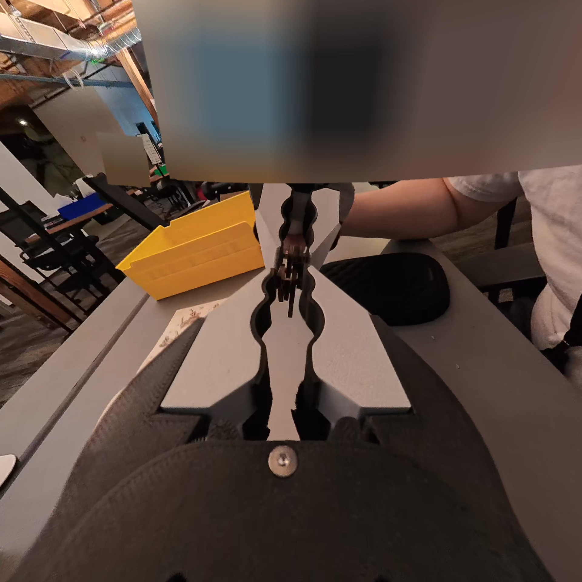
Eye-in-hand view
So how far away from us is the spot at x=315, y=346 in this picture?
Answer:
Roughly 82mm from the viewpoint.
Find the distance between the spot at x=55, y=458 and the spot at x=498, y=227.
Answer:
About 988mm, straight-line.
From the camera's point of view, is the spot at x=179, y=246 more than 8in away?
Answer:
yes
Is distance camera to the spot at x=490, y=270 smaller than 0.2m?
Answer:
no
